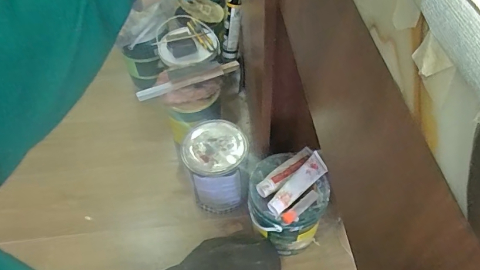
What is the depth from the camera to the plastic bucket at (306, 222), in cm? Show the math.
Opposite edges: (288, 152), (288, 255)
Physical span across the view ≈ 24.1 cm
Apparent span = 255 - 152 = 103 px
Focal length ≈ 360 px
Distance = focal length × physical span / apparent span = 360 × 24.1 / 103 = 84.2 cm
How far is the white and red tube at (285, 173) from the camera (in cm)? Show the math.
Opposite edges: (259, 195), (310, 148)
Physical span across the view ≈ 14.8 cm
Apparent span = √((310 - 259)² + (195 - 148)²) = 69 px
Distance = focal length × physical span / apparent span = 360 × 14.8 / 69 = 77.2 cm
